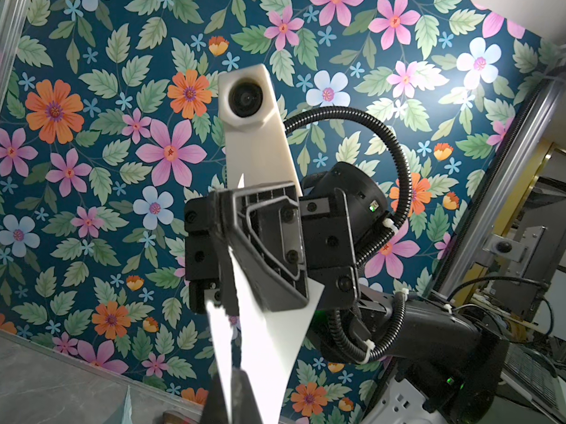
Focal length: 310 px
Query: Tell me how far into the scene the surface at x=156, y=6 sits, measured from the camera. No need to be exact.
Result: 0.59 meters
Query: Ranking the surface at x=283, y=346 and the surface at x=316, y=259 by distance from the camera, which comes out farther?
Result: the surface at x=316, y=259
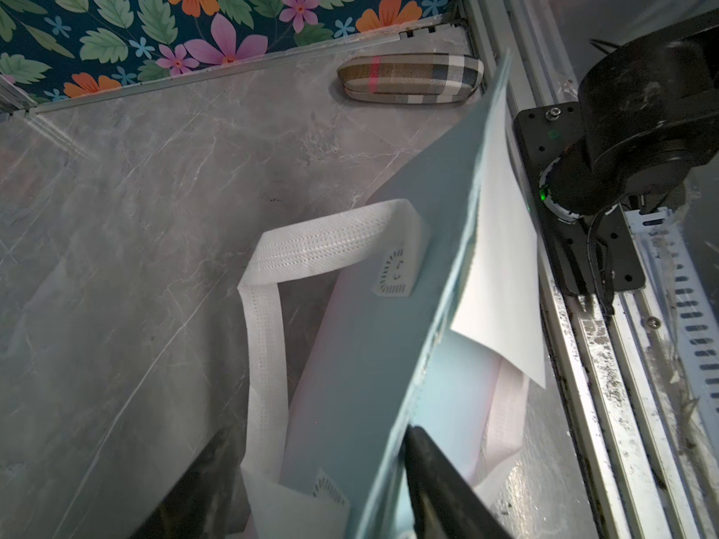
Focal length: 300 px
Query: Tell me how far into the scene the surface at x=129, y=26 sits, measured from the camera. No need to be exact.
Result: 0.41 meters
Query: Ranking the surface at x=375, y=147 and the surface at x=575, y=443 by distance from the camera, which comes out farther?
Result: the surface at x=375, y=147
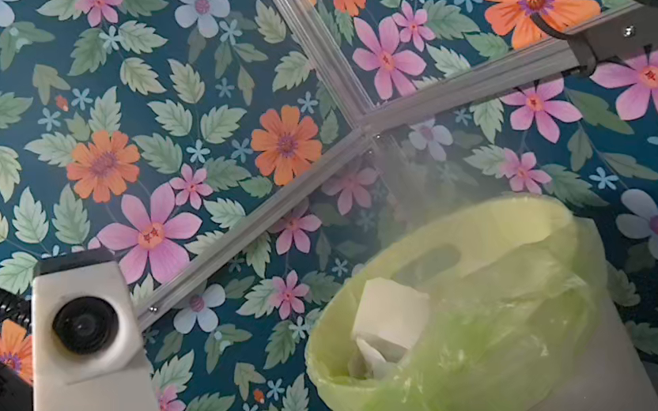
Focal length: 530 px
Query: Tell me how far into the scene the surface at x=103, y=315 sits, measured from the camera. No need to be exact.
Result: 0.17 meters
Query: Ranking the surface at x=643, y=250 and the surface at x=199, y=60 by distance from the camera, which comes out farther?
Result: the surface at x=199, y=60
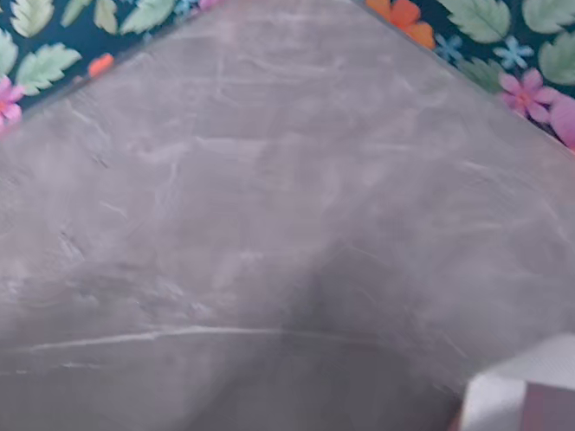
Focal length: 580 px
Query: Tell me how far into the scene the surface at x=142, y=72 sits, measured from the camera. No need to be exact.
Result: 0.63 meters
Query: Ranking the surface at x=412, y=187 and the surface at x=184, y=295 by distance from the camera, which comes out farther?
Result: the surface at x=412, y=187
